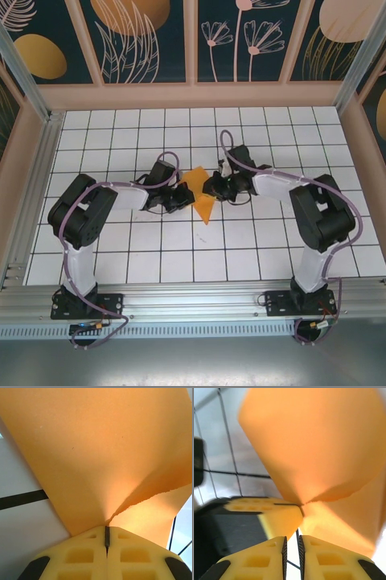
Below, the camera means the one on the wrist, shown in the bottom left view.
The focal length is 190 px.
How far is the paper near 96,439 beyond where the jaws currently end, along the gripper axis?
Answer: 6 millimetres
